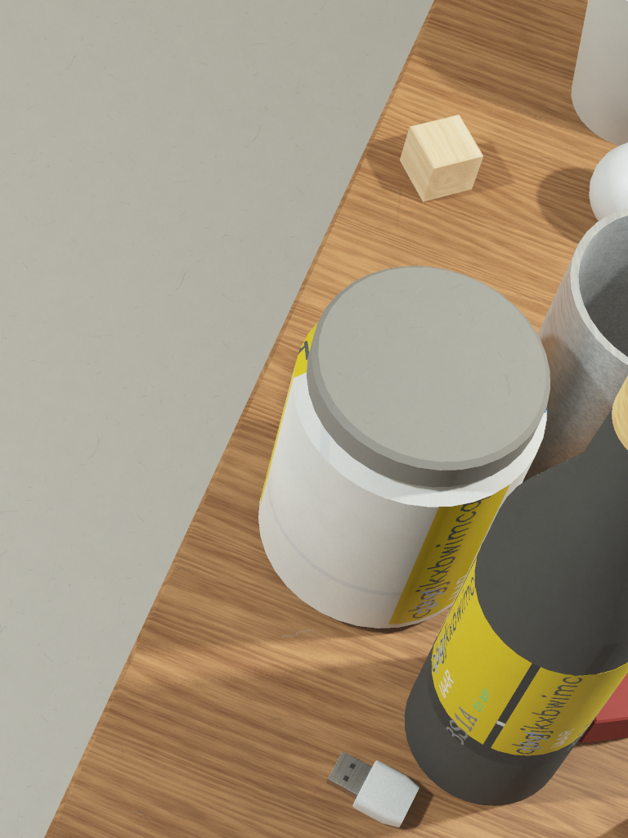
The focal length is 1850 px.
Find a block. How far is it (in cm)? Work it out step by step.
Pixel: (441, 158)
Endpoints: (404, 167), (478, 148)
Size in the image = sqrt((478 - 404)^2 + (167 - 148)^2) = 76 px
True size: about 3.5 cm
Distance = focal length * true size / size in the image = 1850 * 3.5 / 76 = 85.2 cm
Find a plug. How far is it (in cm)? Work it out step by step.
Pixel: (374, 788)
Endpoints: (333, 767), (409, 807)
Size in the image = sqrt((409 - 333)^2 + (807 - 767)^2) = 86 px
True size: about 3.0 cm
Distance = focal length * true size / size in the image = 1850 * 3.0 / 86 = 64.5 cm
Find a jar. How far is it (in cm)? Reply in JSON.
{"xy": [401, 443], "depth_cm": 59.5}
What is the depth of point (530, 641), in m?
0.557
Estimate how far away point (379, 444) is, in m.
0.594
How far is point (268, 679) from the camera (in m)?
0.675
